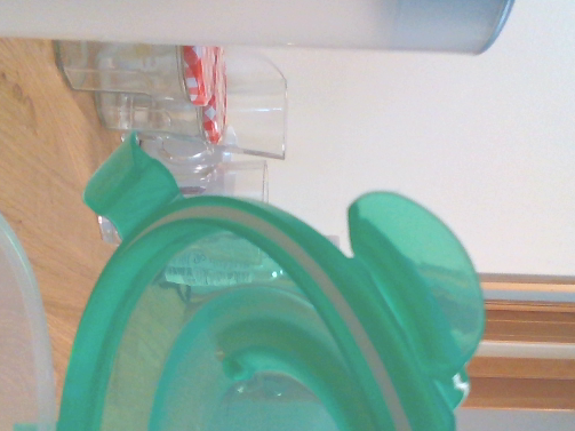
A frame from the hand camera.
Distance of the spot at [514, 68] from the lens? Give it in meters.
0.665 m.
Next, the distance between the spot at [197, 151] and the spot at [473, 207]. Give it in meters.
0.396 m.
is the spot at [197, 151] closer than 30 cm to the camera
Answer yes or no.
No.
